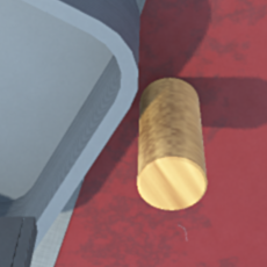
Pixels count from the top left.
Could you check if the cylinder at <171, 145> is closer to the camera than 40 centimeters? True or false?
true
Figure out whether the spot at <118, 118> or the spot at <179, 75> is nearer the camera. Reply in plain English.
the spot at <118, 118>
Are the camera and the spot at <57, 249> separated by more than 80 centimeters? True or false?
false
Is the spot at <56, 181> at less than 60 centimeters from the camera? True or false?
true
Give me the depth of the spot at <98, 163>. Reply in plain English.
I'd estimate 39.0 centimeters.
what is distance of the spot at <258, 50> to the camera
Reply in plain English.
The spot at <258, 50> sits about 34.3 centimeters away.
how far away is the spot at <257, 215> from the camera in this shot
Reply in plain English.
It's about 41.2 centimeters away.
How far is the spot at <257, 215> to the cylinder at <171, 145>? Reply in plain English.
Straight line: 13.0 centimeters.
